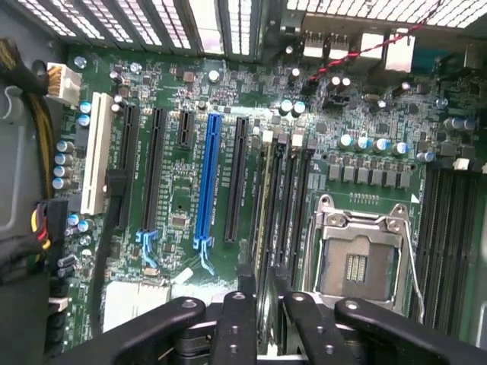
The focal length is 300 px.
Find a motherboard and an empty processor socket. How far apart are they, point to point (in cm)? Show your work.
Motherboard: pixel (182, 175), depth ≈ 22.4 cm
Empty processor socket: pixel (358, 259), depth ≈ 22.2 cm
Difference across the image ≈ 14.6 cm
Depth difference = 22.4 - 22.2 = 0.2 cm
Total distance = sqrt(difference across the image^2 + depth difference^2) = sqrt(14.6^2 + 0.2^2) = 14.6 cm
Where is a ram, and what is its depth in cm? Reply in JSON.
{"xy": [265, 221], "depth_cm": 22.2}
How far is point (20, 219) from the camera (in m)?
0.204
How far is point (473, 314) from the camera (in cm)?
22.1
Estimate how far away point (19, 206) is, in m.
0.202
